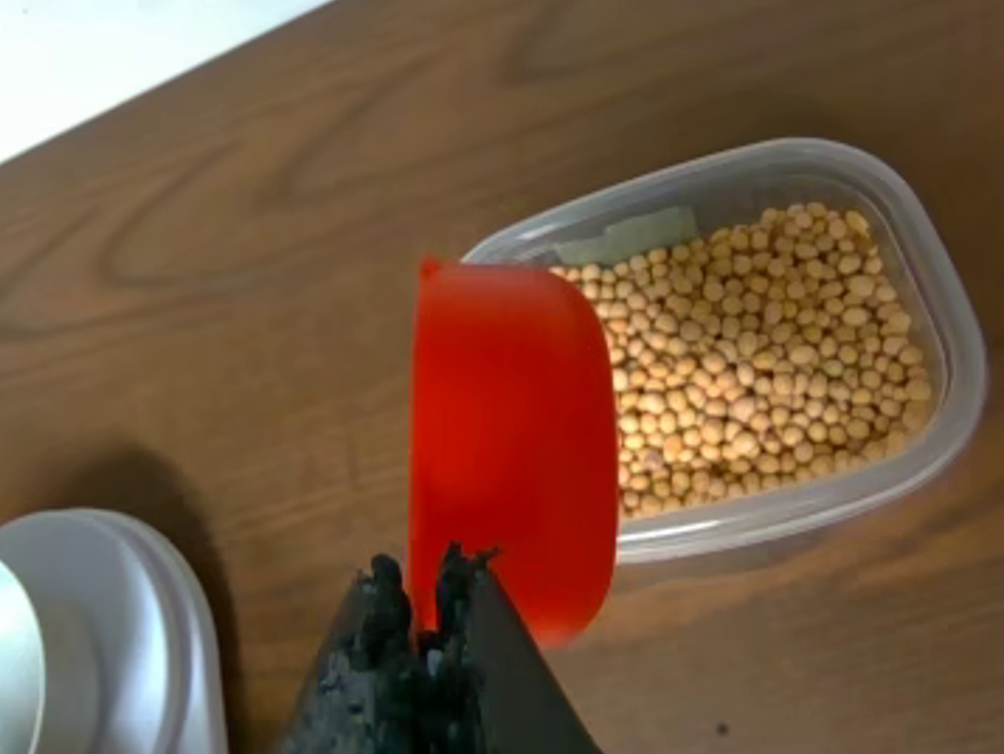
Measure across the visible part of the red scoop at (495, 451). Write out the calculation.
Real size ≈ 2.5 cm
Endpoints: (414, 449), (614, 455)
Size in the image = √((614 − 414)² + (455 − 449)²) = 200 px
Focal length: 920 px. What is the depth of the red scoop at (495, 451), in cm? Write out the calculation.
Distance = focal length × real size / size in the image = 920 × 2.5 / 200 = 11.5 cm
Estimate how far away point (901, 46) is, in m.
0.366
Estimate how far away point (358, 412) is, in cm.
40.3
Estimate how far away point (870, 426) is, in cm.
27.8
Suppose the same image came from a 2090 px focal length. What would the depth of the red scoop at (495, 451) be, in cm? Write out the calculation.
Distance = focal length × real size / size in the image = 2090 × 2.5 / 200 = 26.1 cm
